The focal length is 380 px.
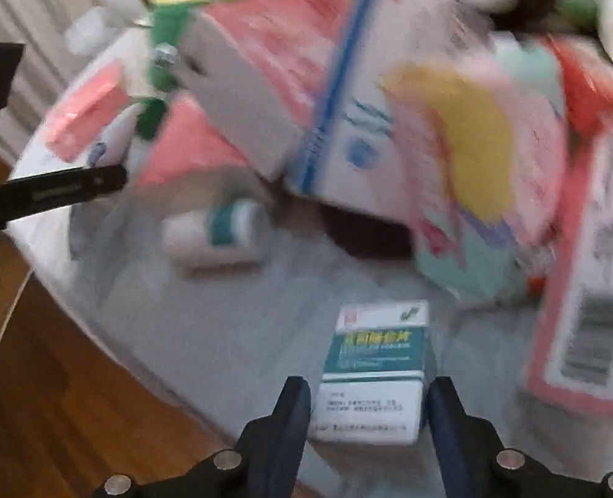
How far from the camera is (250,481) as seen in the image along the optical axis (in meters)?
0.071

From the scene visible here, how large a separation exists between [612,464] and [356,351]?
12.1 centimetres

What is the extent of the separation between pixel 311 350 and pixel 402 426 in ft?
0.276

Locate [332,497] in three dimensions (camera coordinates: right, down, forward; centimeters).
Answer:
(0.7, 10.4, 13.5)

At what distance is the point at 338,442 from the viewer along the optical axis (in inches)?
4.02

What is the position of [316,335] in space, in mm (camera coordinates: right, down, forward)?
(4, 41, 178)

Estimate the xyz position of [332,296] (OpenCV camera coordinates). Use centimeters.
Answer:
(1.3, 2.3, 18.4)

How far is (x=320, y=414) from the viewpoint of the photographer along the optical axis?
109mm

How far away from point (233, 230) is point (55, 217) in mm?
275

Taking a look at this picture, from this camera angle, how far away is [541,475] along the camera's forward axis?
0.058 meters

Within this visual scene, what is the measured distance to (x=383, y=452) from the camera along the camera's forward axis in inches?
3.97

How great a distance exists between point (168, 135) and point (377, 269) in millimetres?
136

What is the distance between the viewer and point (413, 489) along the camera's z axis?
123 millimetres

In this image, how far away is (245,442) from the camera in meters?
0.084

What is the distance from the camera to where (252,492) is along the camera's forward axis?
0.067m

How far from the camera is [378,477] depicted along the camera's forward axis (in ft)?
0.422
